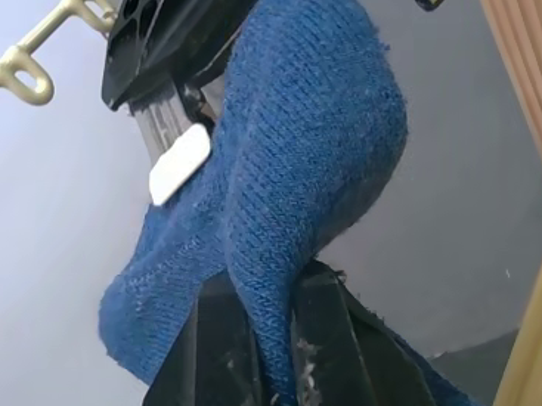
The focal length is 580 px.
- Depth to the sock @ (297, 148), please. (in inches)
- Maybe 3.4 in.
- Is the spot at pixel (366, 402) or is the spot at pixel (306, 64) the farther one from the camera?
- The spot at pixel (306, 64) is farther.
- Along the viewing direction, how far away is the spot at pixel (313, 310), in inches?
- Somewhere near 3.0 in.
